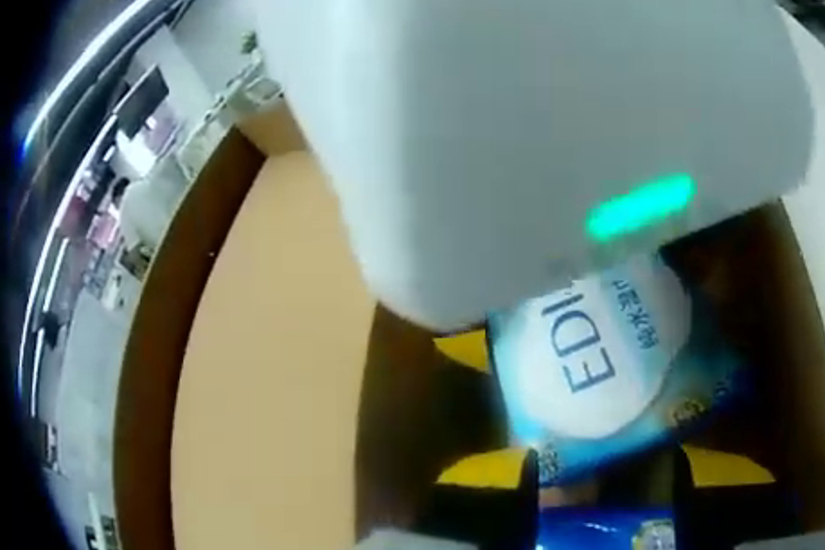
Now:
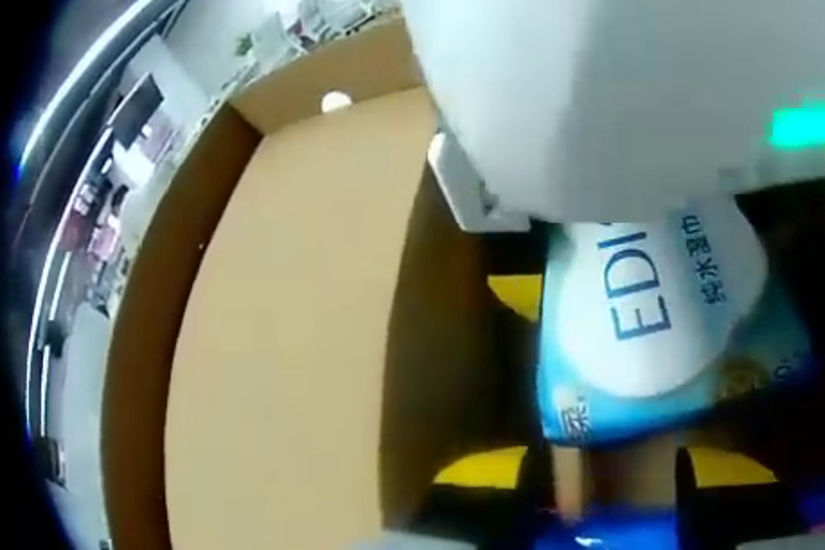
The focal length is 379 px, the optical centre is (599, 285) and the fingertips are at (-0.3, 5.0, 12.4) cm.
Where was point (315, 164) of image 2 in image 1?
[310, 194]
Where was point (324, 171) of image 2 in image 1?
[318, 201]
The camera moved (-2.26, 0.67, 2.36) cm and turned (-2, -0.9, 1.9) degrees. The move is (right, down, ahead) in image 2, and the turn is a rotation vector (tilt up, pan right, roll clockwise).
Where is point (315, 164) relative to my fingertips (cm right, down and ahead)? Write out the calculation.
Match in image 1: (310, 194)
Lens distortion: too large to triangulate
Estimated depth ≈ 13.4 cm
Right of the camera ≈ -13.4 cm
Down from the camera ≈ -5.7 cm
From the fingertips = (right, down, depth) - fingertips = (-13.4, -5.7, 13.4) - (-0.3, 5.0, 12.4) = (-13.1, -10.7, 1.0) cm
Is that point where the fingertips would close? no
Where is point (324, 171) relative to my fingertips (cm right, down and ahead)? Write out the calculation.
Match in image 1: (318, 201)
Lens distortion: too large to triangulate
Estimated depth ≈ 13.1 cm
Right of the camera ≈ -12.3 cm
Down from the camera ≈ -5.1 cm
From the fingertips = (right, down, depth) - fingertips = (-12.3, -5.1, 13.1) - (-0.3, 5.0, 12.4) = (-12.0, -10.1, 0.7) cm
Is that point where the fingertips would close? no
